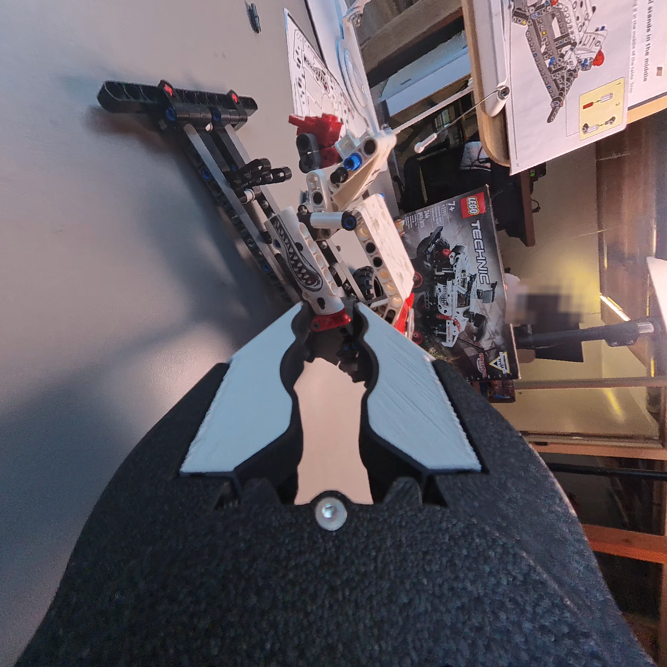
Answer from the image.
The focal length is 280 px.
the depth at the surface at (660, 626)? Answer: Roughly 342.3 cm from the viewpoint.
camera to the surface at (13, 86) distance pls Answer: Depth: 9.5 cm.
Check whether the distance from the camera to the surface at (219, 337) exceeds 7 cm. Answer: yes
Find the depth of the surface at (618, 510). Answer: Roughly 361.7 cm from the viewpoint.
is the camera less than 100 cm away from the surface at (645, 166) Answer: no
